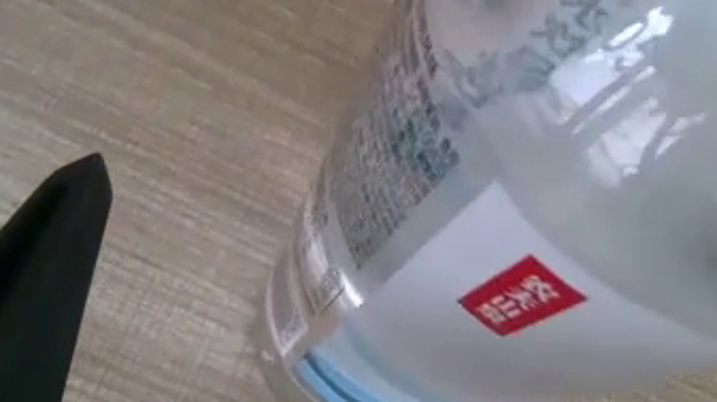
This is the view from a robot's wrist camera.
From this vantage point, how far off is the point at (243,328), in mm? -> 196
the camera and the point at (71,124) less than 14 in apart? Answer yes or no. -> Yes
